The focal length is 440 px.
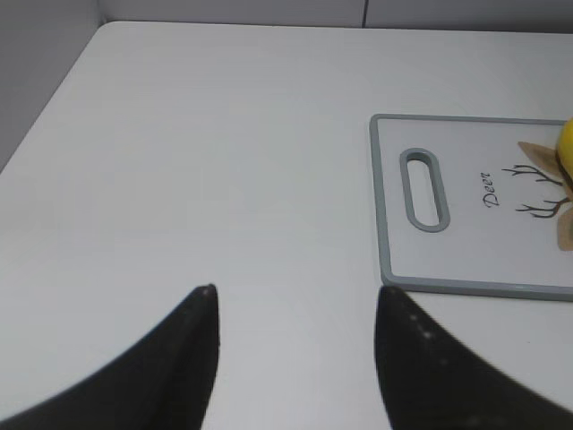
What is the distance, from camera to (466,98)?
543 millimetres

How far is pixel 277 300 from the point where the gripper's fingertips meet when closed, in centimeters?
25.5

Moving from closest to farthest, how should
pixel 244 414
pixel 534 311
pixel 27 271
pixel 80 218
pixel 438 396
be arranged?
pixel 438 396, pixel 244 414, pixel 534 311, pixel 27 271, pixel 80 218

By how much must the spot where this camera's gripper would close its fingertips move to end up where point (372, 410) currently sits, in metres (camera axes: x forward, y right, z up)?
(0.195, 0.057, -0.116)

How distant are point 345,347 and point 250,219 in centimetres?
15.0

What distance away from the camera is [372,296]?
372 mm

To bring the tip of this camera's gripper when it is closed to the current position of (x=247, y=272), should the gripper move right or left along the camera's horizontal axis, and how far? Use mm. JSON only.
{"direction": "left", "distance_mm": 39}

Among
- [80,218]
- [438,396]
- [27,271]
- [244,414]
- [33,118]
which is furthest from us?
[33,118]

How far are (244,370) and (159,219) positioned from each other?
17.1cm

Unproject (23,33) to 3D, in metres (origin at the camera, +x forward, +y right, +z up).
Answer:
(0.490, -0.294, 0.186)

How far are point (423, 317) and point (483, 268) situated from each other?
0.316 metres

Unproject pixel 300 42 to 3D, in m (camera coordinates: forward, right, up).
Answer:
(0.631, 0.016, 0.227)

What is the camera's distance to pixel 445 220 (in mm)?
412

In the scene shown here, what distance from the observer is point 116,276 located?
15.19 inches

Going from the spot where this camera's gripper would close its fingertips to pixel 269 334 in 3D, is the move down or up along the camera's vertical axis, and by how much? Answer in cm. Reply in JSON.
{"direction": "down", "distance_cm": 7.4}

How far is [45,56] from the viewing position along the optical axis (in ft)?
1.747

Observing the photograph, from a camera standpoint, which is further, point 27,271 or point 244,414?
point 27,271

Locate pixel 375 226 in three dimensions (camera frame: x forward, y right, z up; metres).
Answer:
(0.419, 0.083, -0.024)

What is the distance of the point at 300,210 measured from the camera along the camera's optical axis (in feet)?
1.419

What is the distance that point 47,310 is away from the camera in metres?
0.366

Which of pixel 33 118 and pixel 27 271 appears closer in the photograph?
pixel 27 271

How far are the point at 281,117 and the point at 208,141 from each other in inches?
3.65

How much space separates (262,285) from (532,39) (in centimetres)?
53.6

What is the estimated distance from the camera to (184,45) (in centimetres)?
62.8

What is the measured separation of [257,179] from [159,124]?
14.7 centimetres

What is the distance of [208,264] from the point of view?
393 millimetres
